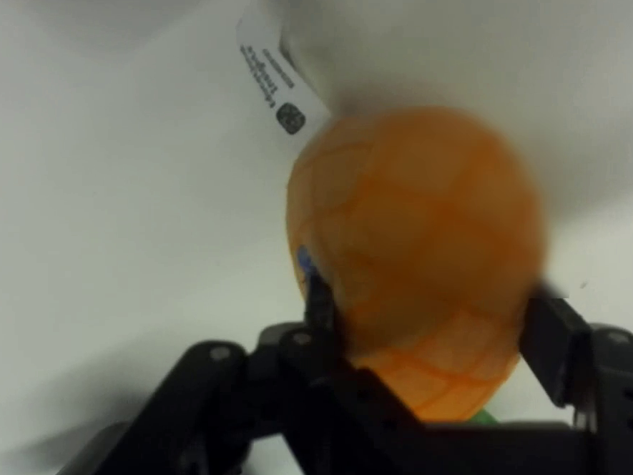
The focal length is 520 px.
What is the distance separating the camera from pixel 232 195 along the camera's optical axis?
0.22 meters

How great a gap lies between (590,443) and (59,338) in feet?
0.95

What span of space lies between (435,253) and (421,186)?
0.02 metres

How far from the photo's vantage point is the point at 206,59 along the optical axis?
0.658 feet

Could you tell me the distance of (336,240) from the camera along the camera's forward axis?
144 millimetres

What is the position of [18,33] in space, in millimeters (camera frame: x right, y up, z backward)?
(-127, 87, -225)

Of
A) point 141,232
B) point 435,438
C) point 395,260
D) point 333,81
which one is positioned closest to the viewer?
point 435,438

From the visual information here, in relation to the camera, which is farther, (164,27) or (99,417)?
(99,417)

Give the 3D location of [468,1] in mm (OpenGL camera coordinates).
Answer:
(47, 73, -163)

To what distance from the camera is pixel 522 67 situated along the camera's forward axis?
0.17m

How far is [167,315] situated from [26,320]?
10.1cm

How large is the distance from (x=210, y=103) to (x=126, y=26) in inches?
1.72

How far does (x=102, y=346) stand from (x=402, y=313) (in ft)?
0.69

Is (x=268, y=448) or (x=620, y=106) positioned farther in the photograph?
(x=268, y=448)

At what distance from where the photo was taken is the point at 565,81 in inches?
6.41

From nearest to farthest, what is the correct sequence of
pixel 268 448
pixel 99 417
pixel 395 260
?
pixel 395 260, pixel 268 448, pixel 99 417

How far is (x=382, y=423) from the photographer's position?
0.291ft

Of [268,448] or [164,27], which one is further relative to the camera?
[268,448]

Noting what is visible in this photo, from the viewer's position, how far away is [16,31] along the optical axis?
22.5cm

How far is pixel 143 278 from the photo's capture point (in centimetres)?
26.0

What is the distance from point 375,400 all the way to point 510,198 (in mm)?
75

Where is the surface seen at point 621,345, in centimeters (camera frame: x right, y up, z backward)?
(6.9, -2.5, -11.8)

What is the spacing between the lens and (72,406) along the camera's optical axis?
324 mm
